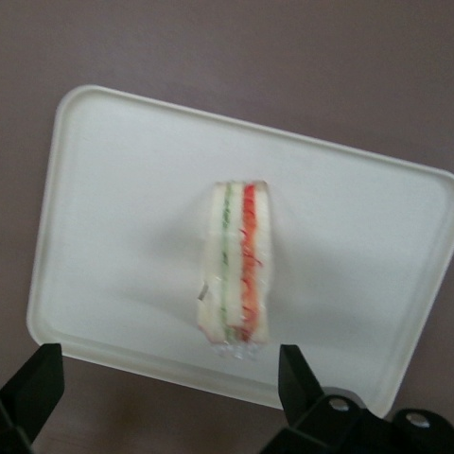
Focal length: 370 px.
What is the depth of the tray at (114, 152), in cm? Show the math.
True size ≈ 38.8 cm
Edges: (42, 211), (431, 307)
Apparent size = √((431 - 42)² + (307 - 211)²) = 401 px
Depth = focal length · true size / apparent size = 370 · 38.8 / 401 = 35.8 cm
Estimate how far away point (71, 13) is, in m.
0.32
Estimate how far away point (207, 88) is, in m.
0.33
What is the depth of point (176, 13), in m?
0.32
